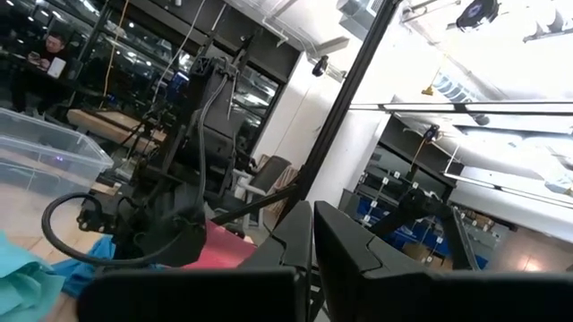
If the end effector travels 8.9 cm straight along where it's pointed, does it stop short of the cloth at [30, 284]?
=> yes
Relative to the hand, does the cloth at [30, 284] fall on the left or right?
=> left
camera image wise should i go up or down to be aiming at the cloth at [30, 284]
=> down
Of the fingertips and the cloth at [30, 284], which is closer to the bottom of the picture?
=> the cloth at [30, 284]
